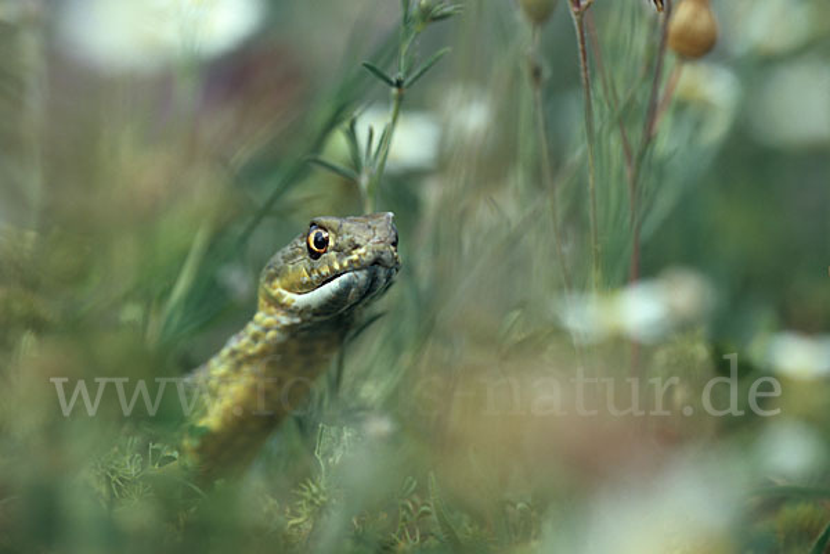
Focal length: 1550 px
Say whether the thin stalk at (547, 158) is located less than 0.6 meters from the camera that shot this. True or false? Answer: True
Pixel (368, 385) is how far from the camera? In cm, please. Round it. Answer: 42 centimeters
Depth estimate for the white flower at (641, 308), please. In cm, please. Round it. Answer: 44 centimeters
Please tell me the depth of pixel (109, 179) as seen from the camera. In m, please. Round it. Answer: 0.50 meters
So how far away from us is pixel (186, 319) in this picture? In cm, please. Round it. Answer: 42 centimeters
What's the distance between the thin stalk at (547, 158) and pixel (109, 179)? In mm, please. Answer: 167 millimeters
